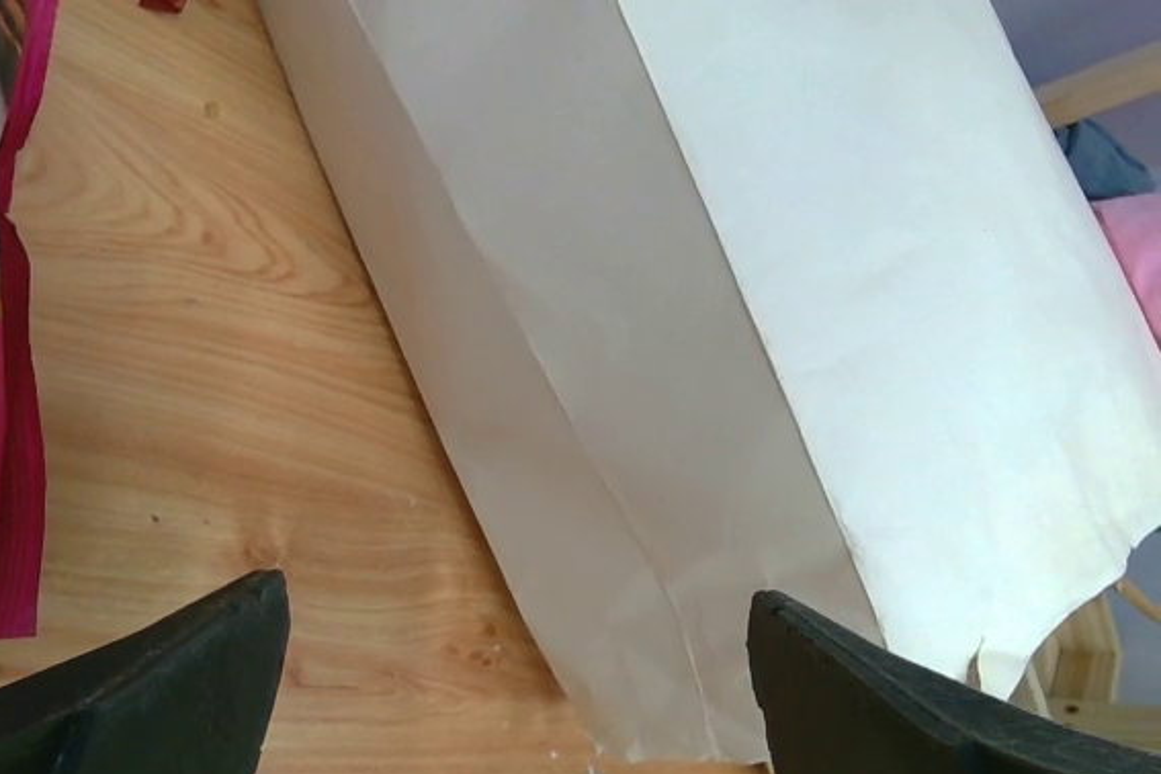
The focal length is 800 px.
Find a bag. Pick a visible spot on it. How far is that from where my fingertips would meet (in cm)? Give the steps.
Where the fingertips would meet: at (514, 598), depth ≈ 14.9 cm
Bag: at (758, 297), depth ≈ 19.3 cm
Forward = object depth − fingertip depth = 19.3 − 14.9 = 4.4 cm
Right of the fingertips ≈ 5.9 cm
Down from the fingertips ≈ -6.7 cm
Distance = √(forward² + right² + down²) = √(4.4² + 5.9² + (-6.7)²) = 10.0 cm
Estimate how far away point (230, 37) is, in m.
0.242
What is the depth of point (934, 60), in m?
0.226
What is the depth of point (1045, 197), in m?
0.247
